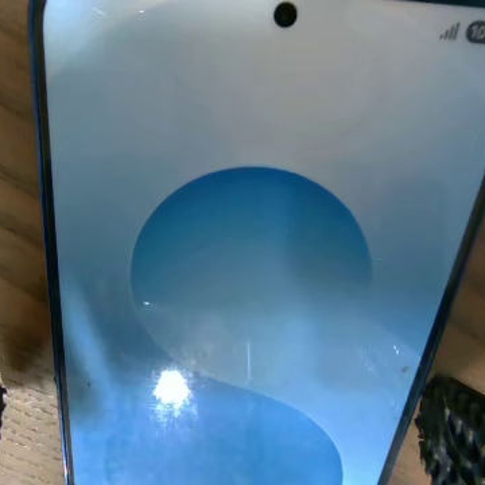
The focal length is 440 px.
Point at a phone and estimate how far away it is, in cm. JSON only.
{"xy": [274, 135], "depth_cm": 6.9}
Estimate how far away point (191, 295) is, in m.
0.081
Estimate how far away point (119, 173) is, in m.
0.072
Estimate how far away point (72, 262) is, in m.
0.079
